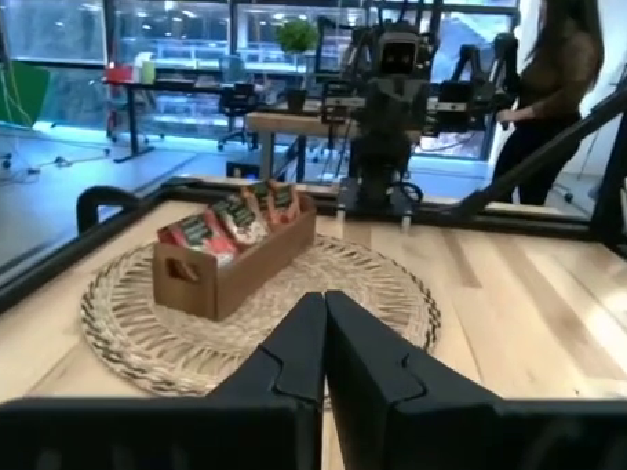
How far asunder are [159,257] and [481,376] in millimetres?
312

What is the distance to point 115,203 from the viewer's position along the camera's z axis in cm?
66.6

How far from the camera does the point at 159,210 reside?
0.72 metres

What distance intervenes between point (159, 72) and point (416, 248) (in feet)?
13.64

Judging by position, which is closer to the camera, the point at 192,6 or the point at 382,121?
the point at 382,121

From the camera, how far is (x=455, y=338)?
1.438 ft

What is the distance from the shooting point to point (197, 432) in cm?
3.5

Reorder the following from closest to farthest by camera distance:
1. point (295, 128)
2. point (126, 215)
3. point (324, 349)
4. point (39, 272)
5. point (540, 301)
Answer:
point (324, 349) < point (39, 272) < point (540, 301) < point (126, 215) < point (295, 128)

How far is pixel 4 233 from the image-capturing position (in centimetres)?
251.5

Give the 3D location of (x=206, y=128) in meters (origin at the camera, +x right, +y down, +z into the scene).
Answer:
(-1.053, -1.033, 4.293)

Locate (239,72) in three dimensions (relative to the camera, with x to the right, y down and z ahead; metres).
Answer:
(-0.658, -1.424, 3.876)

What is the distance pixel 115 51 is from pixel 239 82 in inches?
53.55

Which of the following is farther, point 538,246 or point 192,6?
point 192,6

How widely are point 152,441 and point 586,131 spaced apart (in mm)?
807

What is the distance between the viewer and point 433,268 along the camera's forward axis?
0.59 metres

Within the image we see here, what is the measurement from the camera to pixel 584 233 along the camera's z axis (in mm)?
741

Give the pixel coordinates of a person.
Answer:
(558, 66)

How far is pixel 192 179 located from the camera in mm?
828
